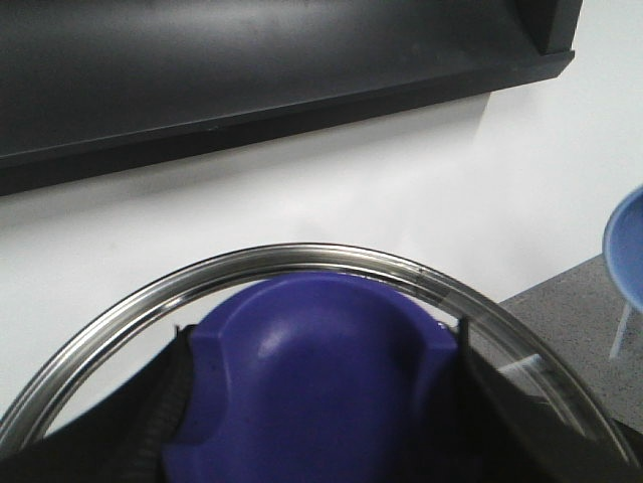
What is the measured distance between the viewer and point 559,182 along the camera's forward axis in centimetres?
60.3

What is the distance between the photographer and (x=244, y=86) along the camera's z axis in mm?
298

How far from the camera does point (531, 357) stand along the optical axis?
16.5 cm

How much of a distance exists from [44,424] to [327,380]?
94 millimetres

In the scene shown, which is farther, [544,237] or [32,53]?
[544,237]

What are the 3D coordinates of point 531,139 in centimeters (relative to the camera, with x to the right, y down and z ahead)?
(22.8, -8.9, 54.3)

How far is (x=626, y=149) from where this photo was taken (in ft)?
2.146

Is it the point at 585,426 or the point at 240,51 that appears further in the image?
the point at 240,51

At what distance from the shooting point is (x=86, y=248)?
335 mm

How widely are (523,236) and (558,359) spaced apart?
477 millimetres

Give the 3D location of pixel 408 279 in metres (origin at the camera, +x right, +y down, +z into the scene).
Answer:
(0.032, 0.021, 0.181)

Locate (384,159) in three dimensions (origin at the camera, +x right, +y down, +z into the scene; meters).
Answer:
(0.056, -0.056, 0.445)

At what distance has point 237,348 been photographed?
0.106m

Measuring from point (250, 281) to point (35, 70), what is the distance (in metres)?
0.177

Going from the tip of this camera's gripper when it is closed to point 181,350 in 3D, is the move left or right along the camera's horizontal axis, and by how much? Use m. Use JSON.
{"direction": "left", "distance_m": 0.026}

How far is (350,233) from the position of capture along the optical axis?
17.97 inches

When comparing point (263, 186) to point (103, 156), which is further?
point (263, 186)

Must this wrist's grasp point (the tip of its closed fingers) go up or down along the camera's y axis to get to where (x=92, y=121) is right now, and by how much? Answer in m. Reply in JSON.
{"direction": "up", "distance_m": 0.085}

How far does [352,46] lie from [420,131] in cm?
14.4

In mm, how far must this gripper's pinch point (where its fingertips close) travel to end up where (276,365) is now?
12

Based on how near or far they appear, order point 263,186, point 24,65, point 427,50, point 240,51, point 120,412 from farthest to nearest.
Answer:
point 263,186 > point 427,50 > point 240,51 > point 24,65 > point 120,412

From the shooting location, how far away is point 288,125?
311 mm

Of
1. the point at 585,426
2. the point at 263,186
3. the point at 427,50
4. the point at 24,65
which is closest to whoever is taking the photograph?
the point at 585,426

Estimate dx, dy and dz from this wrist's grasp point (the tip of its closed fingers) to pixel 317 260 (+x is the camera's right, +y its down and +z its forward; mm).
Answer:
(-1, -19, 64)

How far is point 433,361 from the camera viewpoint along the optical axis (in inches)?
3.98

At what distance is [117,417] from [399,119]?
396 mm

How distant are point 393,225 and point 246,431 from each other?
0.393m
